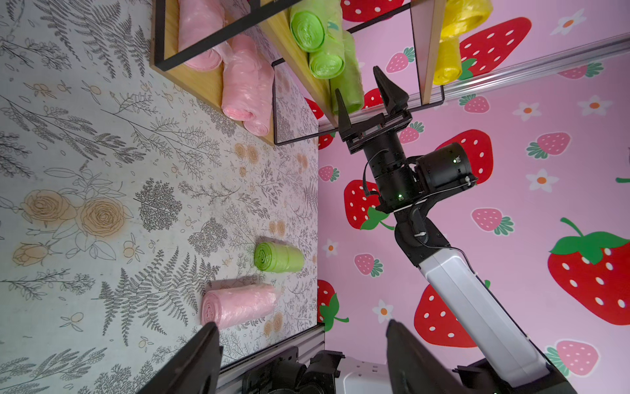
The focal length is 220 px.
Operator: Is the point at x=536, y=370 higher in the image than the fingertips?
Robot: No.
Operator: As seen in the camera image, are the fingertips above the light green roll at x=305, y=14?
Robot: No.
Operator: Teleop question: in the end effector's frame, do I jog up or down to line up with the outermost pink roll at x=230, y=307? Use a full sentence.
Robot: For pointing at the outermost pink roll at x=230, y=307, the required vertical shift in the tool frame is down.
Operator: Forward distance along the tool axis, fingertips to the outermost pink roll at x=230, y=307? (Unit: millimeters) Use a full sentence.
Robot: Ignoring sideways offset, the outermost pink roll at x=230, y=307 is ahead of the fingertips along the tool axis by 159 mm.
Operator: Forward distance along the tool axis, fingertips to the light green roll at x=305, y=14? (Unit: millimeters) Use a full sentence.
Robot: Ignoring sideways offset, the light green roll at x=305, y=14 is ahead of the fingertips along the tool axis by 273 mm.
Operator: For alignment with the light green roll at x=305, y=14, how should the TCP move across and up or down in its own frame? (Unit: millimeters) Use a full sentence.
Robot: To line the gripper up with the light green roll at x=305, y=14 in its own frame, it should move 2 mm left and 160 mm up.
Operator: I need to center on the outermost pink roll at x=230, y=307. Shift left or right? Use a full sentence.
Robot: With the gripper as reference, the outermost pink roll at x=230, y=307 sits to the left.
